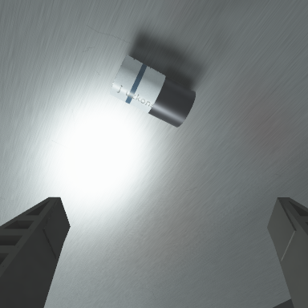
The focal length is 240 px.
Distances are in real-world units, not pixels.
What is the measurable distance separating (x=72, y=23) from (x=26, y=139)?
128 millimetres

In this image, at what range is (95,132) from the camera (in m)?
0.24

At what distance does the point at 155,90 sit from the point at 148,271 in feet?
1.00

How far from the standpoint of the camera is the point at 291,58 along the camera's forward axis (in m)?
0.19

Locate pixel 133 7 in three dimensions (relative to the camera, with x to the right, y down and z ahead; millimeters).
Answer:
(-15, -107, 179)

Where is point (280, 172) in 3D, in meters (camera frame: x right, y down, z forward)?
(0.133, 0.020, 0.252)

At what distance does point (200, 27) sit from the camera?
0.598ft

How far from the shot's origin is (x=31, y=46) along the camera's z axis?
7.93 inches

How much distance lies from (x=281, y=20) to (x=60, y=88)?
186mm

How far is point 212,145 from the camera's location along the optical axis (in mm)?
240

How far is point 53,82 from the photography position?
21.7 cm

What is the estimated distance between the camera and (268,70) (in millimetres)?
195

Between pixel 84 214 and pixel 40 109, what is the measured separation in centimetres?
14.6

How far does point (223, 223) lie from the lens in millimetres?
304

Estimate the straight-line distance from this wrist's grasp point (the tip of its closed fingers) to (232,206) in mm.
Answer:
209

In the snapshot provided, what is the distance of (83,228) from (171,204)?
0.13 m

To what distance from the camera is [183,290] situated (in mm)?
407

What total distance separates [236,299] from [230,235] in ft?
0.57

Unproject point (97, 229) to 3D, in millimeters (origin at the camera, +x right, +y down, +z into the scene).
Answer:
(-76, 101, 331)
